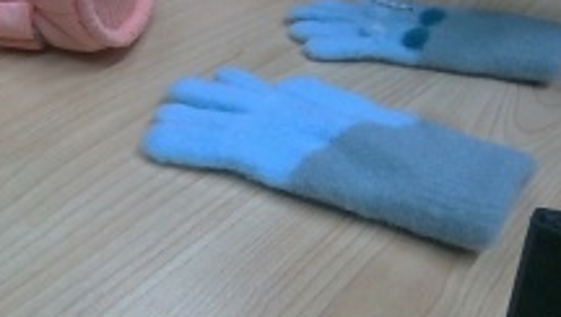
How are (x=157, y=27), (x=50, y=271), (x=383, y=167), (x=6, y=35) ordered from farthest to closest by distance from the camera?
(x=157, y=27) > (x=6, y=35) > (x=383, y=167) > (x=50, y=271)

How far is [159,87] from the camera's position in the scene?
254mm

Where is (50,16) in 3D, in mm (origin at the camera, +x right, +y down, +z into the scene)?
(-102, -64, 244)

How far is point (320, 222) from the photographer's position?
19.4 centimetres

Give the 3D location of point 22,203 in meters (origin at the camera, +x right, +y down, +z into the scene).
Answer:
(-0.087, 0.015, 0.179)

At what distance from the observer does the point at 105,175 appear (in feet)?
0.648

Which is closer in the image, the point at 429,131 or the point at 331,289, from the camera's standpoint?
the point at 331,289

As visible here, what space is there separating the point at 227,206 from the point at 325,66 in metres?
0.120

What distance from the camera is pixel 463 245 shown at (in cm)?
18.7

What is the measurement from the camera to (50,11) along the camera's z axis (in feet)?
0.792

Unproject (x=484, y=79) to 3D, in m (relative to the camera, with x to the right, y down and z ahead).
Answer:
(0.096, -0.037, 0.297)

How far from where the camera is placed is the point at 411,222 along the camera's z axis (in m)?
0.190

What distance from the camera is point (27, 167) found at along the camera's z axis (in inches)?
7.66

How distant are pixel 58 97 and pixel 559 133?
214 millimetres

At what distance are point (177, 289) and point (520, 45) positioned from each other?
0.712 ft

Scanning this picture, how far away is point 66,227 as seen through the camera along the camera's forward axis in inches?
6.82

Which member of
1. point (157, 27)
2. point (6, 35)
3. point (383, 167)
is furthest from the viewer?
point (157, 27)

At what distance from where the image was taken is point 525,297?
0.095m

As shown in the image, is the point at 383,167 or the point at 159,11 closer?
the point at 383,167

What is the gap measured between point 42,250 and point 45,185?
0.033 meters

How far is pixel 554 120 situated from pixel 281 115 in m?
0.126

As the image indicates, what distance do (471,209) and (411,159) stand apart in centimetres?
2.8

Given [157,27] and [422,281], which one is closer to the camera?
[422,281]
